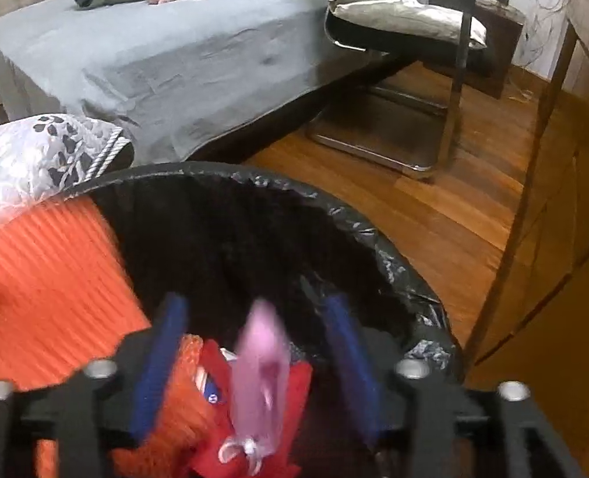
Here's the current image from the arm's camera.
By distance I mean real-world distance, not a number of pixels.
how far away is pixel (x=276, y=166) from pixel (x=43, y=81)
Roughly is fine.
Somewhere around 72 cm.
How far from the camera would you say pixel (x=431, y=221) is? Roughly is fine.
Depth: 98 cm.
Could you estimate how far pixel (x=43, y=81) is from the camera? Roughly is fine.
Around 60 cm.
